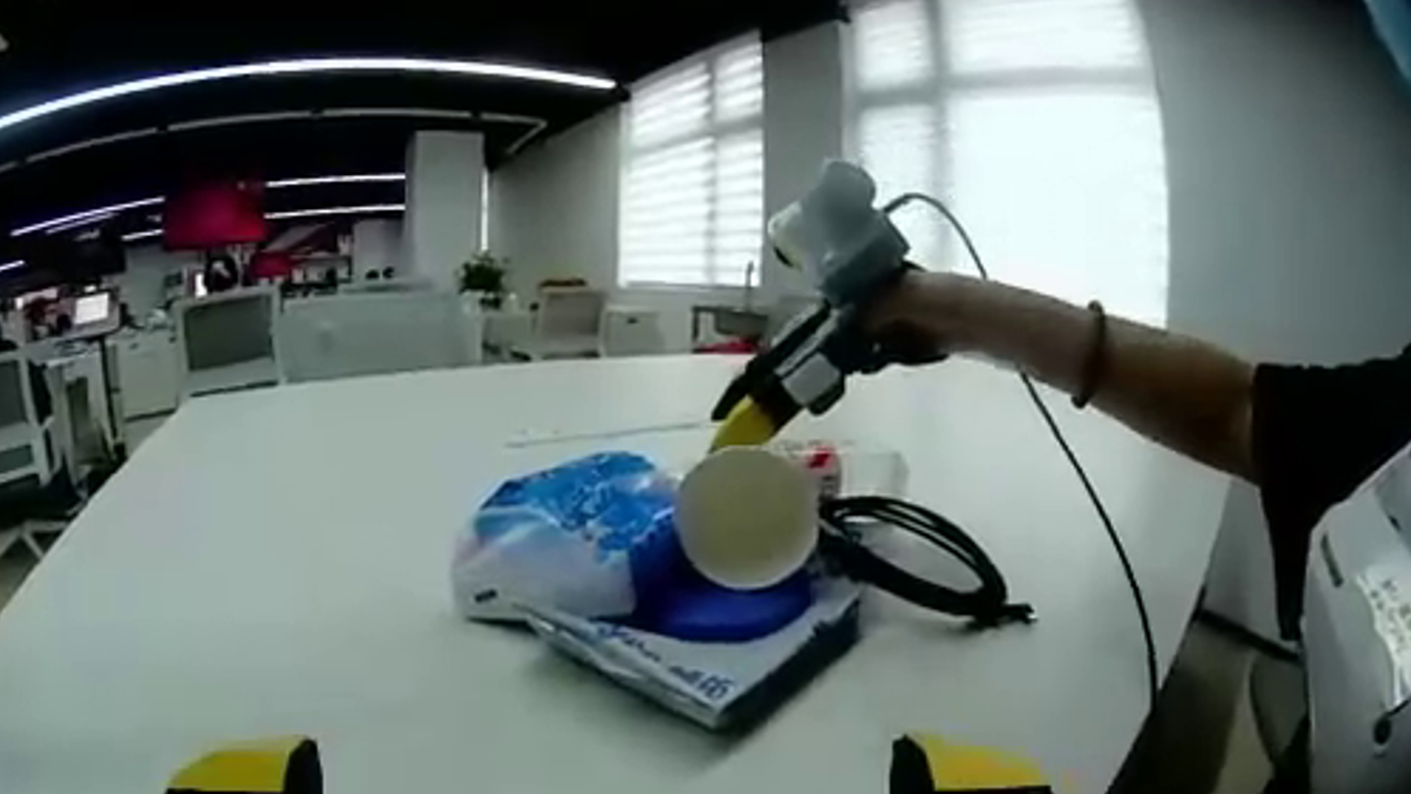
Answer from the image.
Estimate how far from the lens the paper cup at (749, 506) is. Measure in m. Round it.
0.30
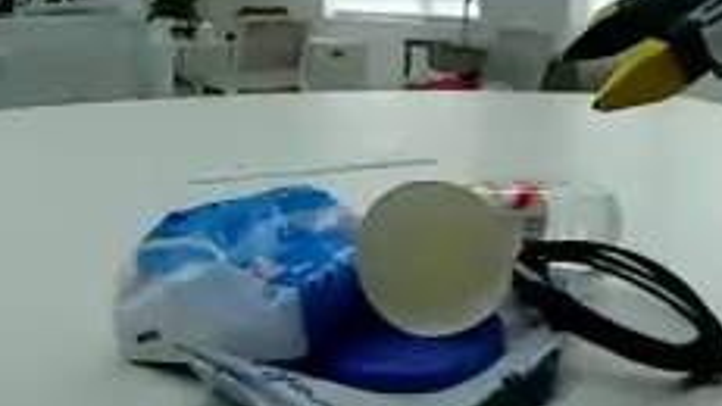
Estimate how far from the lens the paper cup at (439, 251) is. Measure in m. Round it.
0.30
